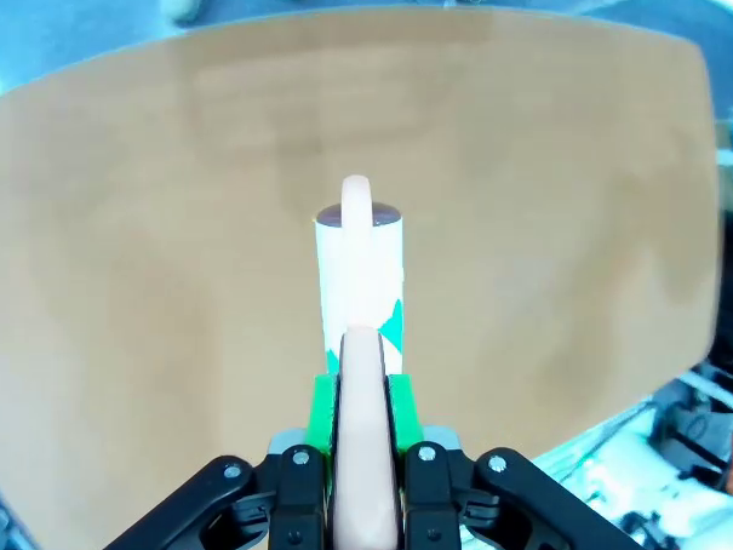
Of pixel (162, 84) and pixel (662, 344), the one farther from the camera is pixel (662, 344).
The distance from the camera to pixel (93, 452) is 15.1 inches.
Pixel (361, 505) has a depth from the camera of 3.4 inches.
